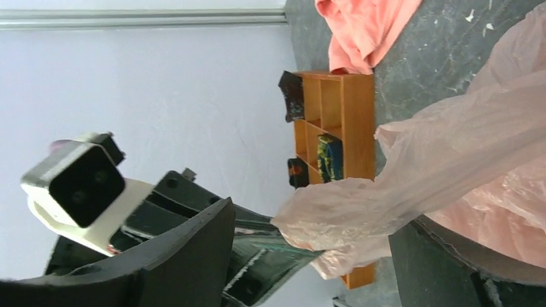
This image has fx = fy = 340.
In this image, the trash bag @ column 466, row 170 sits on the gripper's right.
The trash bag @ column 466, row 170 lies at roughly 5.2 inches from the camera.
